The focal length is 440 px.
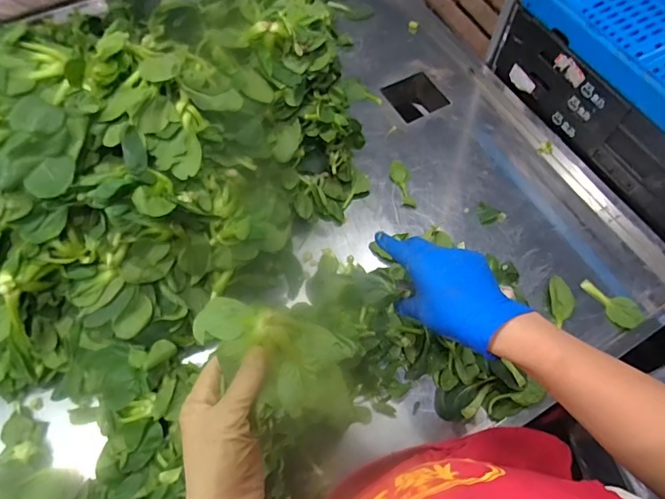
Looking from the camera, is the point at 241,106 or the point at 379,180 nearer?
the point at 241,106

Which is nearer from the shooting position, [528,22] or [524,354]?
[524,354]

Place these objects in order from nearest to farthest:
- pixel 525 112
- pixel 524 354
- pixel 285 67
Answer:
1. pixel 524 354
2. pixel 285 67
3. pixel 525 112

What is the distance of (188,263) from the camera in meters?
0.525

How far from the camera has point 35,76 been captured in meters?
0.499

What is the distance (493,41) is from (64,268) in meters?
0.739

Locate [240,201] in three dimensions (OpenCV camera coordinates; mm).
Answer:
(-114, -61, 561)

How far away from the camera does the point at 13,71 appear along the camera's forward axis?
48.6cm

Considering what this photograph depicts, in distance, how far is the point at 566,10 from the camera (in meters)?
0.618

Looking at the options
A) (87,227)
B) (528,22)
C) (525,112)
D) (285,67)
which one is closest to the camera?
(87,227)

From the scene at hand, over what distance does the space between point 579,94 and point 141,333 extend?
70.1 centimetres

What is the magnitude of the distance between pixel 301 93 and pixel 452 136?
298 millimetres

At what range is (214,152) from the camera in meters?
0.534

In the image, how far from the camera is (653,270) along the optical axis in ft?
2.048

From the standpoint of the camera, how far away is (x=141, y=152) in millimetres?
477

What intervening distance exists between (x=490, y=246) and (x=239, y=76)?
1.384ft

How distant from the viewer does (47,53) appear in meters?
0.507

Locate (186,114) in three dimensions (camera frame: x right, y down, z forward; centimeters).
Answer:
(-16.3, -15.1, 50.7)

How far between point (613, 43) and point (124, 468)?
0.823 m

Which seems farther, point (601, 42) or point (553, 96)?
point (553, 96)

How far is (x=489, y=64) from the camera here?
783 mm

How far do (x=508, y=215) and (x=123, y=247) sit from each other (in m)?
0.539

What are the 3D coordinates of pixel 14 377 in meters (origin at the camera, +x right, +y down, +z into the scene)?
(-0.385, 0.156, 0.563)
